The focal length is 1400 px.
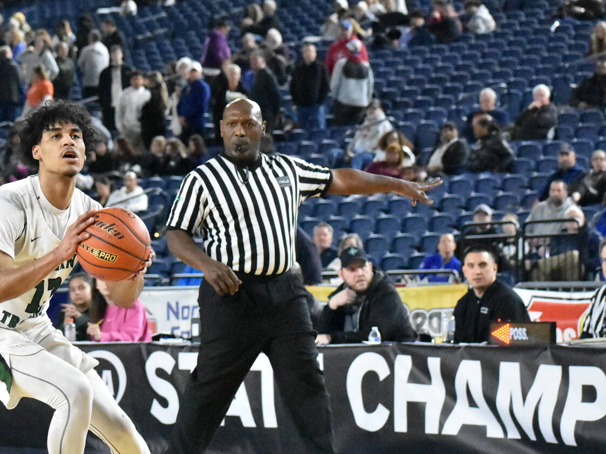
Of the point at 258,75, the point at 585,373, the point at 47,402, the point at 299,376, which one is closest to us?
the point at 47,402

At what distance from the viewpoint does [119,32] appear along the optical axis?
25780mm

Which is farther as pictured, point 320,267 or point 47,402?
point 320,267

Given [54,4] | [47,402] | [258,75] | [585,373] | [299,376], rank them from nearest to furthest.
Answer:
1. [47,402]
2. [299,376]
3. [585,373]
4. [258,75]
5. [54,4]

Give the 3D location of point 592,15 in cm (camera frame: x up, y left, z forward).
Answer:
(308, -420, 2081)

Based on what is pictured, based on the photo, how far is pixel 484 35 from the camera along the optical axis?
21.5 m

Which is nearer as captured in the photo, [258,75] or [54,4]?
[258,75]

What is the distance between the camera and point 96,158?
18825mm

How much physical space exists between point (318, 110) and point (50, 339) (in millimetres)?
14234

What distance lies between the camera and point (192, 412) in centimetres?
683

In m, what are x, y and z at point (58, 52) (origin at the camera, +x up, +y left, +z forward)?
(2.86, 4.01, 22.86)

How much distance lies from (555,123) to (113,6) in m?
16.5

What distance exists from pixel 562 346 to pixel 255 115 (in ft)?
9.72

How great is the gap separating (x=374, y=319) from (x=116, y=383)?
2069 millimetres

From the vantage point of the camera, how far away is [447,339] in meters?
11.1

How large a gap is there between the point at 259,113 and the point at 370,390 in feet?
10.2

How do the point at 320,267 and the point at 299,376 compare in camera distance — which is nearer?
the point at 299,376

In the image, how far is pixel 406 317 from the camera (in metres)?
10.2

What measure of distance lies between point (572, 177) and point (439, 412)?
6346mm

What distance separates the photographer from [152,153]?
1869 centimetres

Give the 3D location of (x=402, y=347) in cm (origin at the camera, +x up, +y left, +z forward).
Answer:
(-80, -66, 934)

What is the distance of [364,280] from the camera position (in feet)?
34.0

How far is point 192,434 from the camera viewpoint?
6.81 meters
